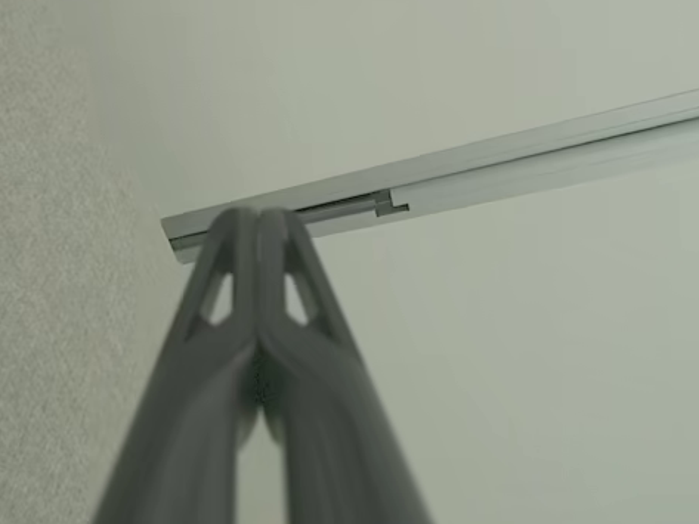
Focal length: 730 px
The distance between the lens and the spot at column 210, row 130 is 70 cm.
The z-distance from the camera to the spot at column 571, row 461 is 90 cm.
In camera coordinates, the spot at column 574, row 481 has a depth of 92 cm.
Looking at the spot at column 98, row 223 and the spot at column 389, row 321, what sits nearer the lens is the spot at column 98, row 223.
